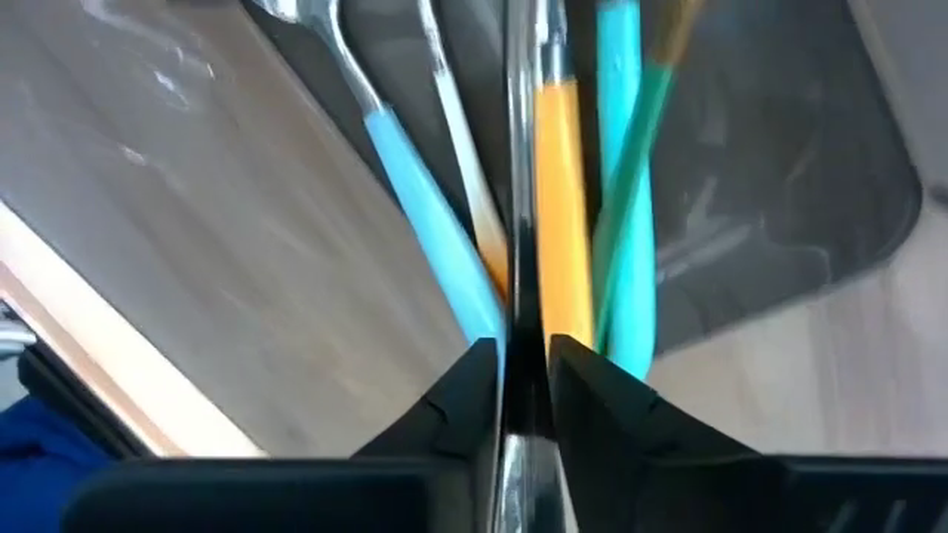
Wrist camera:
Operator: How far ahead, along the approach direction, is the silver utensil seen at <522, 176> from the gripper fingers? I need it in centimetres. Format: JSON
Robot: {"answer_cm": 2.4}
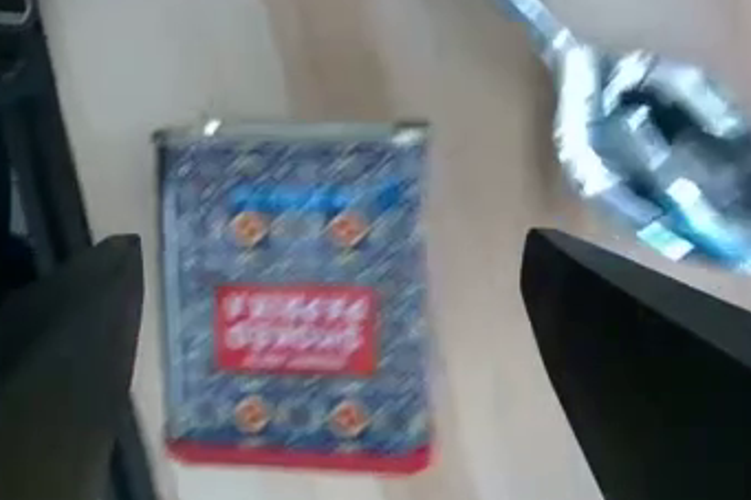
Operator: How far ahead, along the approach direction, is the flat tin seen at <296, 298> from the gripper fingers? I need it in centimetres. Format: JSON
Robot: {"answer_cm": 4.5}
